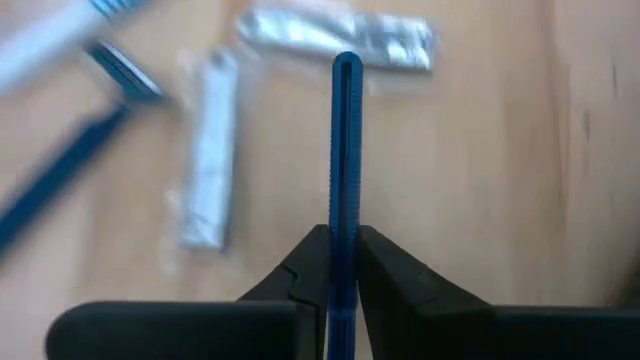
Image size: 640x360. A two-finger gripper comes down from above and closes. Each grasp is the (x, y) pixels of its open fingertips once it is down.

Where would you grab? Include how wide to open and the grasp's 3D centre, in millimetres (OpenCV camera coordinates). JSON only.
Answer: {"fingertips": [[170, 148], [262, 141]], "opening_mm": 38, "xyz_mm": [-41, -15, 130]}

